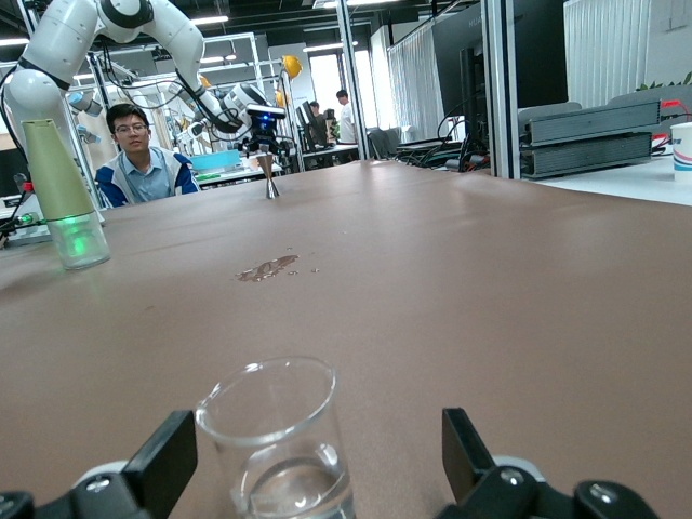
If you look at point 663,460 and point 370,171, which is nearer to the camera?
point 663,460

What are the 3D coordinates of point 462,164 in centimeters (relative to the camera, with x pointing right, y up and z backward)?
(29.3, 24.9, -107.7)

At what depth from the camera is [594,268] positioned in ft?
1.162

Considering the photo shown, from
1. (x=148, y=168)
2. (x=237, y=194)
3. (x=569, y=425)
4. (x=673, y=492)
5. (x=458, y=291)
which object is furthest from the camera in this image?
(x=148, y=168)

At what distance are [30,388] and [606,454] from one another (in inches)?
14.61

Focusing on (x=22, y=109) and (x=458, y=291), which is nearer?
(x=458, y=291)

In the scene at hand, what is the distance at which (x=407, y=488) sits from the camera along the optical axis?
17.3 cm

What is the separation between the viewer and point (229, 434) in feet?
0.700

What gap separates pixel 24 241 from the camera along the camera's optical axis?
3.418ft

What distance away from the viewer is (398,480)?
6.97 inches

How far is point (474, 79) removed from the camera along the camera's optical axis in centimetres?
125.3

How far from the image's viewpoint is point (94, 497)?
0.097 m

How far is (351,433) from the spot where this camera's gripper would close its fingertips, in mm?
54

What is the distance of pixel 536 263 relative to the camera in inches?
15.22

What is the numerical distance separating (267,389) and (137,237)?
2.516 feet

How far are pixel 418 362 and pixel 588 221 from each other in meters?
0.346

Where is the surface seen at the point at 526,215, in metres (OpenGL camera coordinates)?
(0.233, 0.060, -0.548)

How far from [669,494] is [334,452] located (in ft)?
0.433

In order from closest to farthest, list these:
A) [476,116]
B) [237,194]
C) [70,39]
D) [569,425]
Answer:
1. [569,425]
2. [70,39]
3. [476,116]
4. [237,194]

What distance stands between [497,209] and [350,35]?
142.8 cm

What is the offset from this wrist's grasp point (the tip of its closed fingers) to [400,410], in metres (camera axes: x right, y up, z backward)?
(0.038, -0.019, -0.057)

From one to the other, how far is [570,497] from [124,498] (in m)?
0.107

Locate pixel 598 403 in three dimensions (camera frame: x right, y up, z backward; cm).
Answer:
(12.1, -6.9, -20.1)

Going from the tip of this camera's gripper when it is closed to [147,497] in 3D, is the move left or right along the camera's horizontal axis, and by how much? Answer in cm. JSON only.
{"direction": "left", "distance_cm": 4.4}

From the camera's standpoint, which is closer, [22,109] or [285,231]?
[285,231]

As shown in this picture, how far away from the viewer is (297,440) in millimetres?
202

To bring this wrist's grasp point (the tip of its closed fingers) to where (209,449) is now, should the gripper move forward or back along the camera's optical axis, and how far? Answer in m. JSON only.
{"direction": "forward", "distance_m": 0.050}
